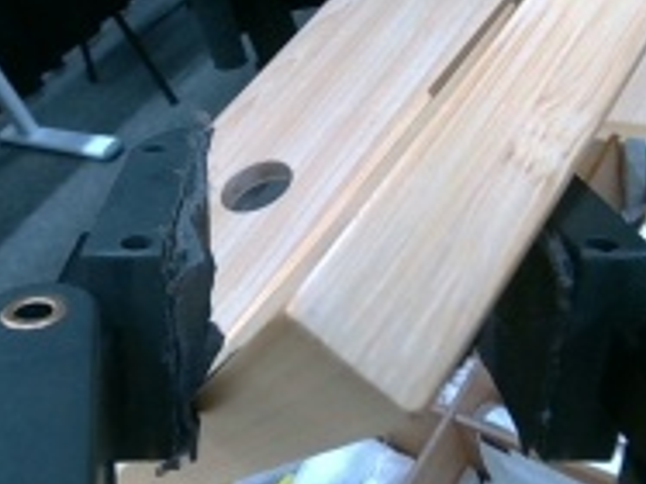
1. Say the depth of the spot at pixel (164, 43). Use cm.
Looks like 226.3 centimeters.
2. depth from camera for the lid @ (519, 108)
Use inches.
Around 3.2 inches.
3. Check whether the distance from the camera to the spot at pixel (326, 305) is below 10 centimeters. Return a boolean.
True
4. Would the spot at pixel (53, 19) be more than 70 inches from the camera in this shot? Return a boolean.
True
